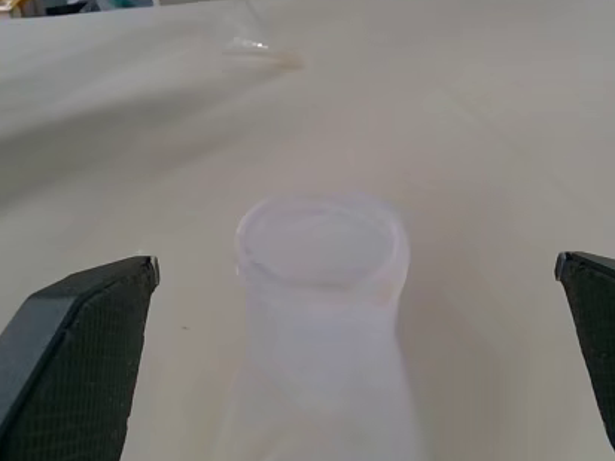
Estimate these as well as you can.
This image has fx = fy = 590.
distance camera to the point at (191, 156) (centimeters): 39.5
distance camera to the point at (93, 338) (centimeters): 7.5
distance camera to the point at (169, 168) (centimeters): 38.2
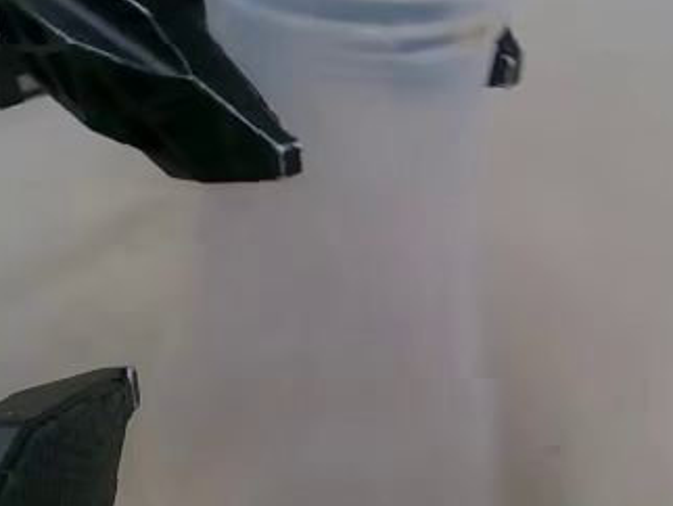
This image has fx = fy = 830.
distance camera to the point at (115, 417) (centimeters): 9.7
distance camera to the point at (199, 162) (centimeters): 12.3
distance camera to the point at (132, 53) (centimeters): 12.7
